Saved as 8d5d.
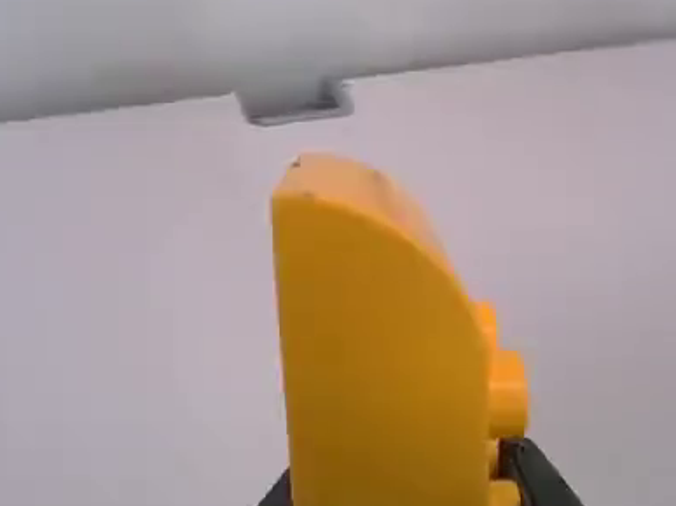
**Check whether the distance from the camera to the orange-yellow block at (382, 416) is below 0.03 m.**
Nope.

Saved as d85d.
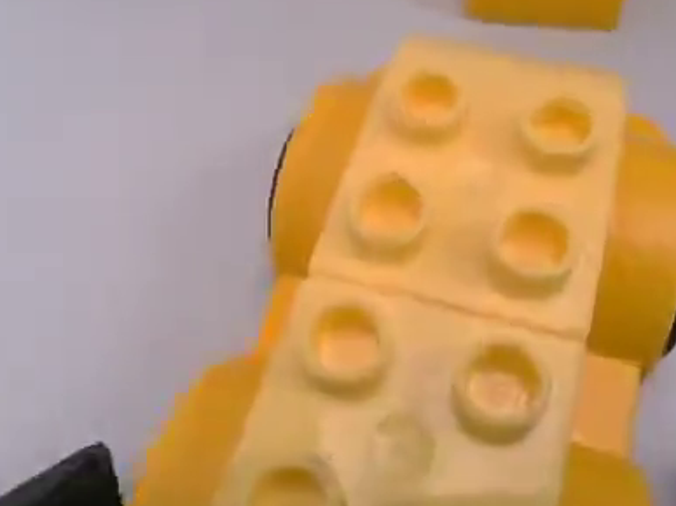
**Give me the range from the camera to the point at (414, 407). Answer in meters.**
Approx. 0.069 m.

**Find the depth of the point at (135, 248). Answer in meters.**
Approx. 0.129 m.

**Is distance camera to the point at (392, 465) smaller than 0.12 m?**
Yep.

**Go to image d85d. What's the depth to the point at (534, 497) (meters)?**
Approx. 0.064 m.

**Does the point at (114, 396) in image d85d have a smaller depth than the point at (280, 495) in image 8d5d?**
Nope.

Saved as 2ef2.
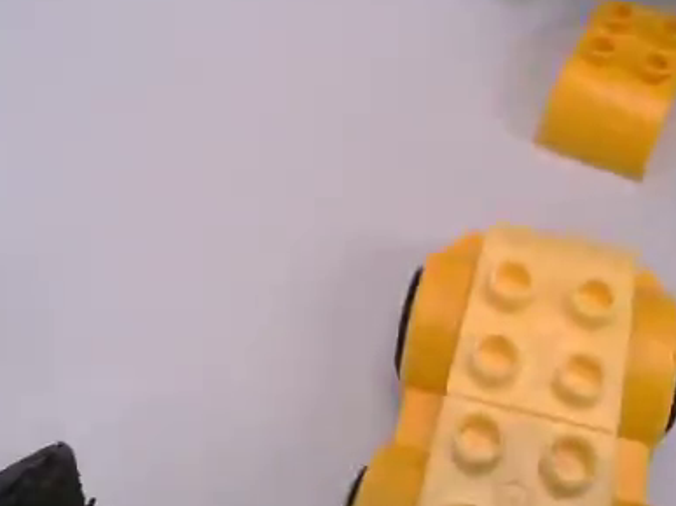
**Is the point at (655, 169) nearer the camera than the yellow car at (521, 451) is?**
Nope.

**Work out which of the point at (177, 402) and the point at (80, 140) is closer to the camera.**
The point at (177, 402).

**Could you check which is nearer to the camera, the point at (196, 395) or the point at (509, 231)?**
The point at (509, 231).

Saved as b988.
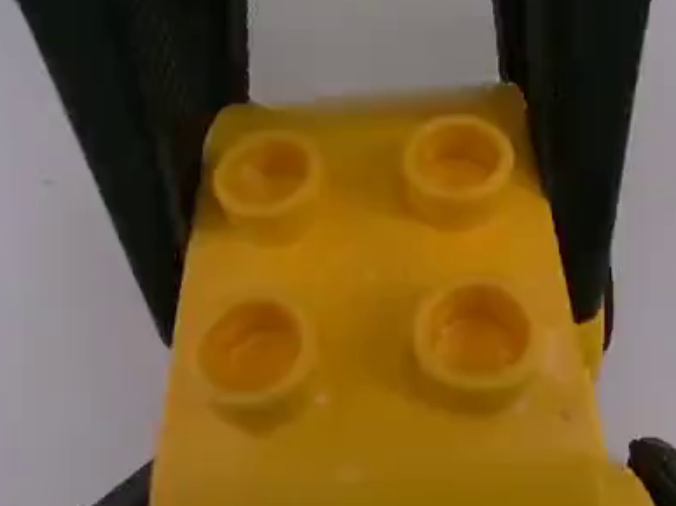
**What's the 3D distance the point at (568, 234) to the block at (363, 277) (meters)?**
Approx. 0.022 m.

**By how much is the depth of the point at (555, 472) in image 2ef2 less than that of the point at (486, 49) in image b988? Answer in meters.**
0.043 m.

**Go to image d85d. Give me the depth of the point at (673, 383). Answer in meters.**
Approx. 0.105 m.

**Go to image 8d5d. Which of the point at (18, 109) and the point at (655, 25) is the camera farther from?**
The point at (655, 25).

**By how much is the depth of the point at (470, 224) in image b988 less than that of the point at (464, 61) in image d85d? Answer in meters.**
0.021 m.

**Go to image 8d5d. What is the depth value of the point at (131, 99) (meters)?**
Approx. 0.431 m.

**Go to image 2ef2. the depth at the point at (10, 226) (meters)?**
Approx. 0.212 m.

